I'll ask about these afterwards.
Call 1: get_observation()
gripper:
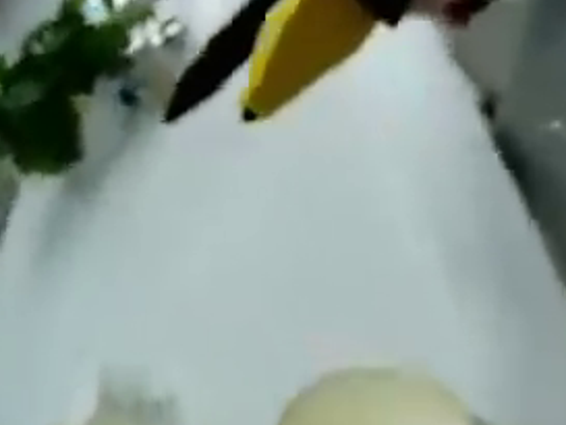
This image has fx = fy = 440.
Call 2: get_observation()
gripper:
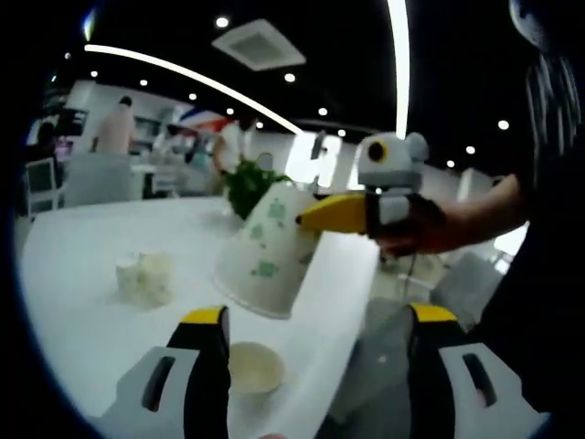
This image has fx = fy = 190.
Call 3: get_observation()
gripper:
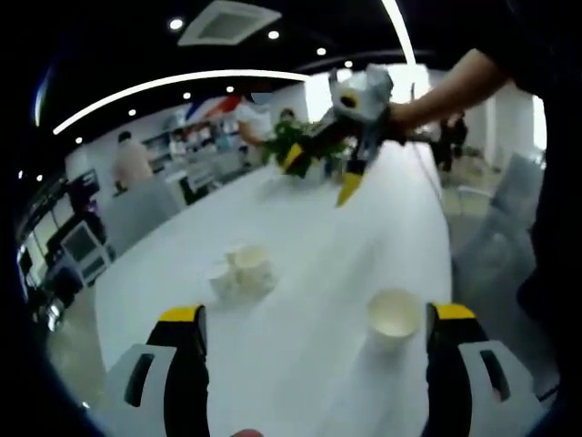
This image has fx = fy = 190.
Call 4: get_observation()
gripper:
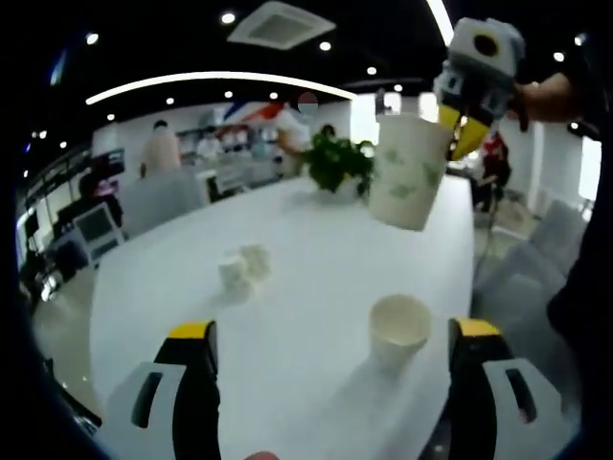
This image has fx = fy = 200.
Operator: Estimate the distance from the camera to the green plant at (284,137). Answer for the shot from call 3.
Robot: The camera sees the green plant at (284,137) at a depth of 721 millimeters.
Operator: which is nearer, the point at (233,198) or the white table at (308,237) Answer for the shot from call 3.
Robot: Out of the point at (233,198) and the white table at (308,237), closest to the camera is the white table at (308,237).
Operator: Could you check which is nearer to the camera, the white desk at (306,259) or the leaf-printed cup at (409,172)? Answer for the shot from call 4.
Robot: Between the white desk at (306,259) and the leaf-printed cup at (409,172), the one that comes first in depth is the leaf-printed cup.
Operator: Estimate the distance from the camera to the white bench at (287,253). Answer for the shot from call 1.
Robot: The camera's distance to the white bench at (287,253) comes out to 362 millimeters.
